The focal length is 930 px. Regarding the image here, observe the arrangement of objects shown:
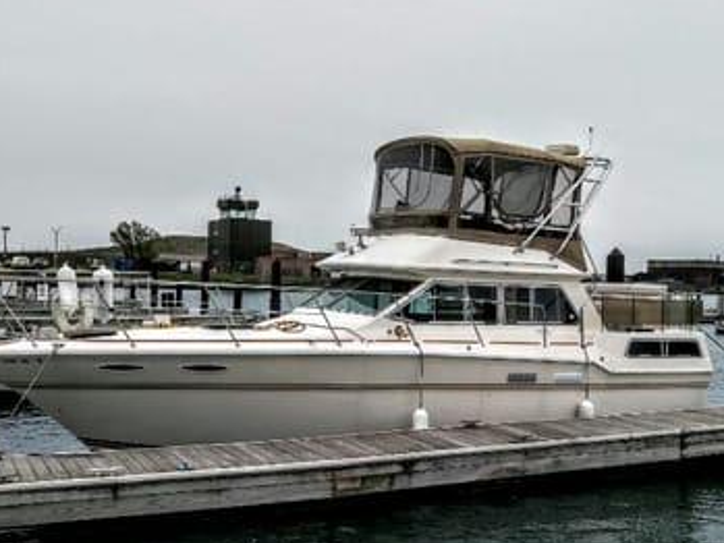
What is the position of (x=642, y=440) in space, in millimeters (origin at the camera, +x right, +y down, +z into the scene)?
(3964, 2392, 13010)

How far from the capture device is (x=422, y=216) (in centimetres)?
1441

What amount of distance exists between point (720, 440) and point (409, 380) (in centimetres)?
483

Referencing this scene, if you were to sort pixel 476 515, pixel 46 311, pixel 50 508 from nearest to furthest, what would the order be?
pixel 50 508, pixel 476 515, pixel 46 311

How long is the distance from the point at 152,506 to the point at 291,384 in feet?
9.22

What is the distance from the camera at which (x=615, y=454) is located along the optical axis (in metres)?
12.8

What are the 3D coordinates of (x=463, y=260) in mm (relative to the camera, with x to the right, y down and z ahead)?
(1523, -170, 13901)

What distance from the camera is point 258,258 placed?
79410mm

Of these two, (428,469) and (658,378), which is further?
(658,378)

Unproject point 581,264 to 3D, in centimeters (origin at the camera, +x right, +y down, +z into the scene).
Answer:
(357, -12, 1501)

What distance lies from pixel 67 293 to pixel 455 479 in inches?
235

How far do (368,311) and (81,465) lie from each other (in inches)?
188

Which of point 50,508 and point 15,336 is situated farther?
point 15,336

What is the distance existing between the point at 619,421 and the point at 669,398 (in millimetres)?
1793

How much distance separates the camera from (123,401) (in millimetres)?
11971

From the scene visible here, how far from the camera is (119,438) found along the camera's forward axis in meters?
12.2

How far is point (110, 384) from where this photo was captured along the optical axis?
1190cm

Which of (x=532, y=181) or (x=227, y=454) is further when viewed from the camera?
(x=532, y=181)

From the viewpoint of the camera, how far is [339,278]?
15076mm

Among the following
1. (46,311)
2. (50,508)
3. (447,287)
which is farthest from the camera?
(46,311)

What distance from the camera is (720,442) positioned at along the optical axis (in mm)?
13668

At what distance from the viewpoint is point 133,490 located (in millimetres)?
10125

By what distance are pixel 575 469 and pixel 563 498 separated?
0.43 metres
